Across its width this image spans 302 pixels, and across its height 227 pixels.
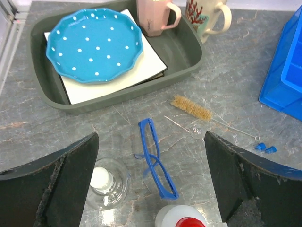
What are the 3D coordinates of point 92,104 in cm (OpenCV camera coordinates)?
(-11.1, -1.8, 33.8)

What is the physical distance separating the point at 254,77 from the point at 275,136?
0.513ft

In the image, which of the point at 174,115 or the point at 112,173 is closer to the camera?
the point at 112,173

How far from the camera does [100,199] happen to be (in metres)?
0.267

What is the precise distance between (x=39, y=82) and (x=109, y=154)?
7.25 inches

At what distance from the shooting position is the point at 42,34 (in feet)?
1.356

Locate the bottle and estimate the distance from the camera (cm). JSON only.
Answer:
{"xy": [189, 220], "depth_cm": 20.1}

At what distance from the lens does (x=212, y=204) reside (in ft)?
1.080

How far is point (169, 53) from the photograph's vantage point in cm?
46.7

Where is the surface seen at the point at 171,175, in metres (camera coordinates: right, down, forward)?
(0.034, 0.115, 0.346)

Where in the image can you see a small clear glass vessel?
(106, 182)

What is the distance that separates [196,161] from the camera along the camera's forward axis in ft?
1.184

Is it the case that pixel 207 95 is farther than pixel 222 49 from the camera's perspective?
No

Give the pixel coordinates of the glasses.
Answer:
(155, 158)

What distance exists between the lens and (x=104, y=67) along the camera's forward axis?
0.378m

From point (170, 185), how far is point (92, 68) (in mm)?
272

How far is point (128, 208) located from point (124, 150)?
0.102 metres

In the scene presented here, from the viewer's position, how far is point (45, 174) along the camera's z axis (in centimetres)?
7.6

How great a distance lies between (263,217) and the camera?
0.238 ft

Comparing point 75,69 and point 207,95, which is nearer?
point 75,69
